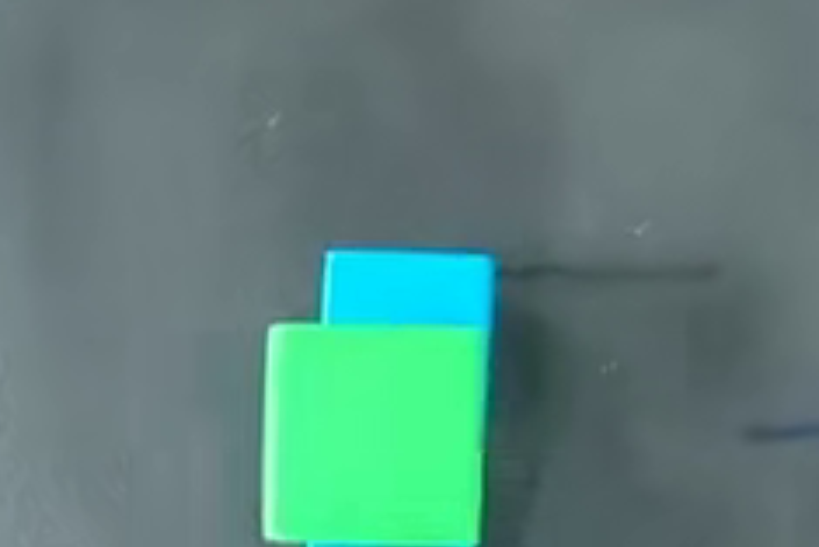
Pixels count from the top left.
Check whether the width of the green cube near (371, 402) is under 1 centimeter. Write 1 for yes and 0 for no.
0
Camera distance of the green cube near (371, 402)? Measure in cm.
around 9.9 centimeters
